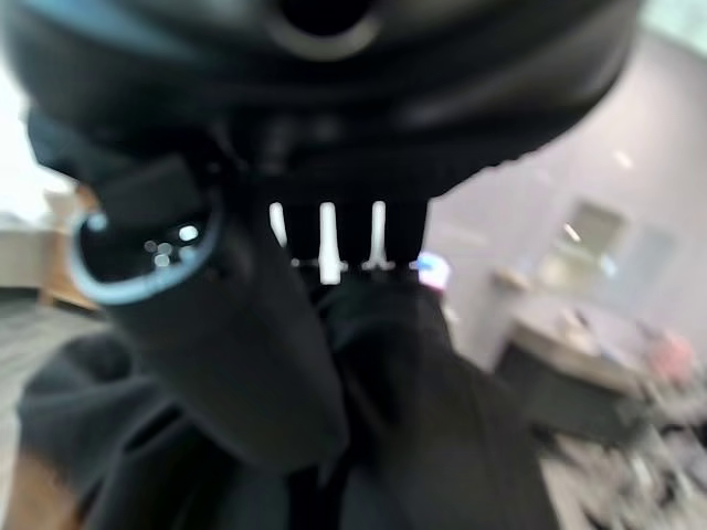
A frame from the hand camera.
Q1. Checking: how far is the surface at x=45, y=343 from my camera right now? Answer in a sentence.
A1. The depth is 124.2 centimeters.

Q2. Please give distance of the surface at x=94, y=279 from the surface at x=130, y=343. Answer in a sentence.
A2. My estimate is 1.4 centimeters.

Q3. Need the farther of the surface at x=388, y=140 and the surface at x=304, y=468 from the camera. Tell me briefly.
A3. The surface at x=304, y=468, I'd say.

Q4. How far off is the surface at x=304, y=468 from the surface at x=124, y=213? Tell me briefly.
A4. Straight line: 6.9 centimeters.

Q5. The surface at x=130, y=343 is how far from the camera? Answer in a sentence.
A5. Its depth is about 6.4 centimeters.

